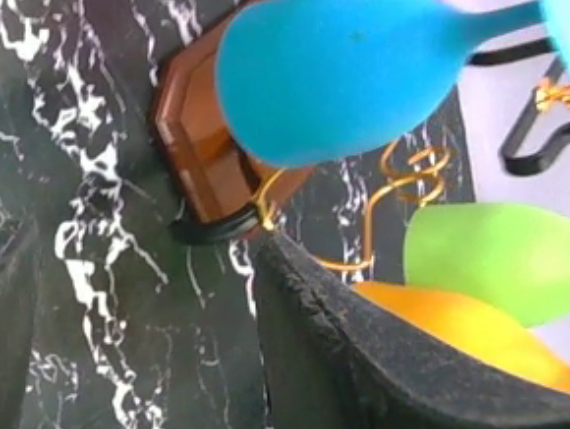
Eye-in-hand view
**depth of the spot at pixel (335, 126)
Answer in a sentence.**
The scene depth at the spot at pixel (335, 126) is 32.3 centimetres.

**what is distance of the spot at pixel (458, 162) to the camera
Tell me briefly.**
The depth of the spot at pixel (458, 162) is 82.6 centimetres.

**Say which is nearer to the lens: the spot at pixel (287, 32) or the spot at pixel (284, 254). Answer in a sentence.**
Of the spot at pixel (287, 32) and the spot at pixel (284, 254), the lower depth value goes to the spot at pixel (284, 254).

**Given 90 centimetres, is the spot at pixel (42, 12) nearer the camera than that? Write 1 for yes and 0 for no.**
1

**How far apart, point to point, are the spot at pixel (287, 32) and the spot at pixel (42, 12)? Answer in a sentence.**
The spot at pixel (287, 32) and the spot at pixel (42, 12) are 16.0 centimetres apart.

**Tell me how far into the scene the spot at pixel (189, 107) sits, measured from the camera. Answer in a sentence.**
Judging by eye, the spot at pixel (189, 107) is 47.5 centimetres from the camera.

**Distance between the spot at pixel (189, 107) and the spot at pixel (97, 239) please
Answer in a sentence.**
The distance of the spot at pixel (189, 107) from the spot at pixel (97, 239) is about 10.2 centimetres.

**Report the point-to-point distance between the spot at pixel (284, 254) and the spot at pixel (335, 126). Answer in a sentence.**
Between the spot at pixel (284, 254) and the spot at pixel (335, 126), the distance is 20.3 centimetres.

